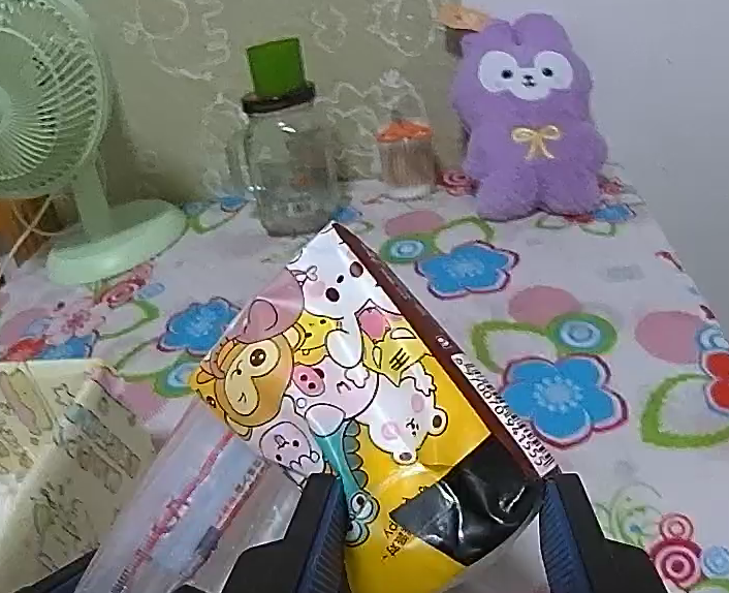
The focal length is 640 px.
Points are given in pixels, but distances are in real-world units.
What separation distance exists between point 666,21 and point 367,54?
1.114 feet

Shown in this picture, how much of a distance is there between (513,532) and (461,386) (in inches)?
1.20

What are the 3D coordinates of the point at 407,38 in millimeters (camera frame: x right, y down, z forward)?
(42, -285, 662)

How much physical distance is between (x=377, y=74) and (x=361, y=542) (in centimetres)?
63.9

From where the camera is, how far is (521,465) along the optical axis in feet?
0.38

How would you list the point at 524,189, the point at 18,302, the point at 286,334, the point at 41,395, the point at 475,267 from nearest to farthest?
the point at 286,334 < the point at 41,395 < the point at 475,267 < the point at 524,189 < the point at 18,302

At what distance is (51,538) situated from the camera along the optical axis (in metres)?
0.23

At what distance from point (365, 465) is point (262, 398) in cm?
2.6

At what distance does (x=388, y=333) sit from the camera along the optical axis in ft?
0.42

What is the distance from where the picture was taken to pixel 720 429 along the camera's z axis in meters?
0.32

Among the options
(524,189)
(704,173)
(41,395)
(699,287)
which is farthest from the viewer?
(699,287)

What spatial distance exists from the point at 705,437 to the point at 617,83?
477mm

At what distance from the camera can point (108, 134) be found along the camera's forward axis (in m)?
0.75

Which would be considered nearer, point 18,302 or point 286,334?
point 286,334

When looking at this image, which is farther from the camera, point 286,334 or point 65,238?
point 65,238

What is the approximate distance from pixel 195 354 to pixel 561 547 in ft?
1.35

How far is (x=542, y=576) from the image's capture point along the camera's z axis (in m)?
0.27

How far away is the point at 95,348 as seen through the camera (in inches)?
20.32

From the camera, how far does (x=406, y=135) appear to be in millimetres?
609

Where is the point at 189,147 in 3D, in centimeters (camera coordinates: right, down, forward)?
(-21.8, -18.3, 75.0)

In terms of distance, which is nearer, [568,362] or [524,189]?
[568,362]

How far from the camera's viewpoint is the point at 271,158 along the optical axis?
0.59 m

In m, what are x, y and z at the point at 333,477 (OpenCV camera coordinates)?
(-0.006, 0.034, 0.117)
